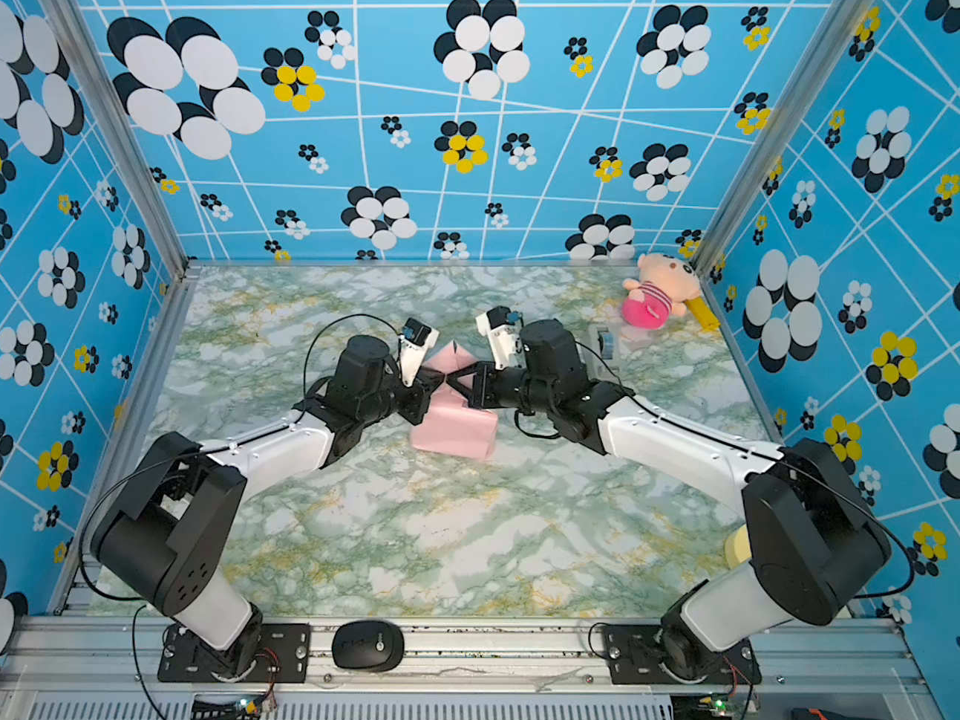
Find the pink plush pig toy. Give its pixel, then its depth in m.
(664, 286), 1.095 m
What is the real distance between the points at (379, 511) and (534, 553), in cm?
24.8
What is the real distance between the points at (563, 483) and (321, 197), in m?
0.717
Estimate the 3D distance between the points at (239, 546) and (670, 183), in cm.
104.5
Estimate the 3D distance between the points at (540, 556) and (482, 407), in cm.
27.6
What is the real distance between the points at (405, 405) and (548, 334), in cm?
23.5
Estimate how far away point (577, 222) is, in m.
1.193
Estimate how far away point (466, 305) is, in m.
1.156
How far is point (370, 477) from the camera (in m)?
0.919
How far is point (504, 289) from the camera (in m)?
1.182
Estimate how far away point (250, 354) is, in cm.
107.8
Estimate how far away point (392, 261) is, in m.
1.273
